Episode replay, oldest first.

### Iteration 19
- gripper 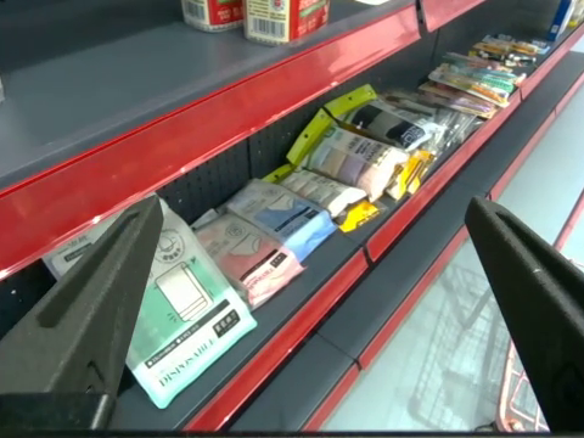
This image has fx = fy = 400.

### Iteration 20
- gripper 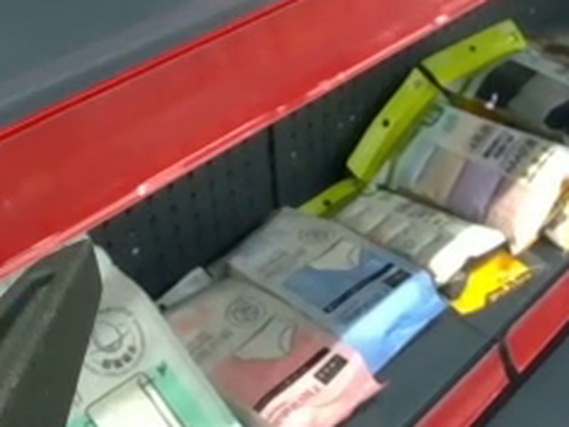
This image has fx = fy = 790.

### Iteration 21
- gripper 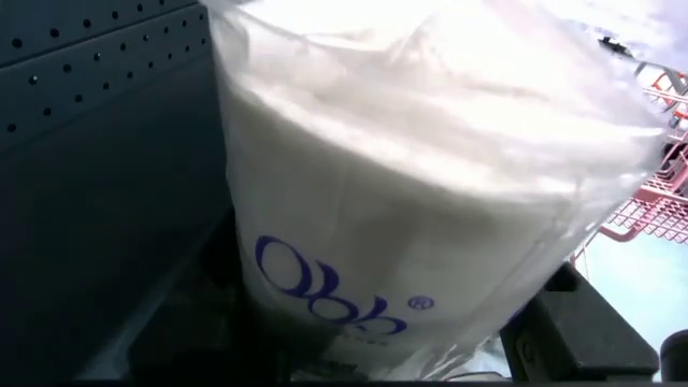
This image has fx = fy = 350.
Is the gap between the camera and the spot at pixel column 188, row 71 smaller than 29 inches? Yes
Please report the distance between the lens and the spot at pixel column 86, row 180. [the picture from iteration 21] 9.1 inches
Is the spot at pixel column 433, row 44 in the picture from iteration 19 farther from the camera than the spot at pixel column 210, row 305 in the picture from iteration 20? Yes
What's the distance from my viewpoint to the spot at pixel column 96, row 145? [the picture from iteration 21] 10.0 inches
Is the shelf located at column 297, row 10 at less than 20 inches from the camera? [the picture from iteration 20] Yes
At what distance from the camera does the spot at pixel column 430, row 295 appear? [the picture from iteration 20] 28.6 inches
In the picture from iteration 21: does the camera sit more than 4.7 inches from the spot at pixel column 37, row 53 Yes
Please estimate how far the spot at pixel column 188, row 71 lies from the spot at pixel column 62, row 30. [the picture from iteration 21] 4.1 inches
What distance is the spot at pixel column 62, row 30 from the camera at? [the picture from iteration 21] 9.6 inches
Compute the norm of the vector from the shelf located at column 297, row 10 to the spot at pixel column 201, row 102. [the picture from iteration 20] 2.2 inches
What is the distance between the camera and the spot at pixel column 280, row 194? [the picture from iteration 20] 34.3 inches
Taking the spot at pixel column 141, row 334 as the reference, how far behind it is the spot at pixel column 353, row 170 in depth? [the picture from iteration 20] 12.0 inches
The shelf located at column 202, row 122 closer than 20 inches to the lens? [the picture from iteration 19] Yes
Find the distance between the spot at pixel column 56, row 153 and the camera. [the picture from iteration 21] 9.5 inches
